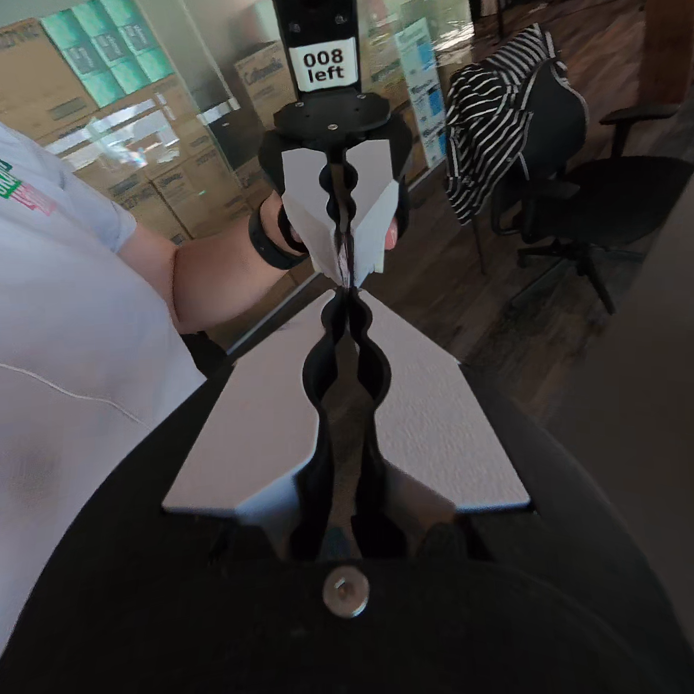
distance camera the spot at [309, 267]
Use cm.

267.0

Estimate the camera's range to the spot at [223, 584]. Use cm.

5.3

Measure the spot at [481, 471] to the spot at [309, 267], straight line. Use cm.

268.0

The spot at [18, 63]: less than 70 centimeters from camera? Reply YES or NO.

NO

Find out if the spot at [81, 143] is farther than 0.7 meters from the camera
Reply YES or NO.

YES

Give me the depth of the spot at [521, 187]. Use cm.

127.7

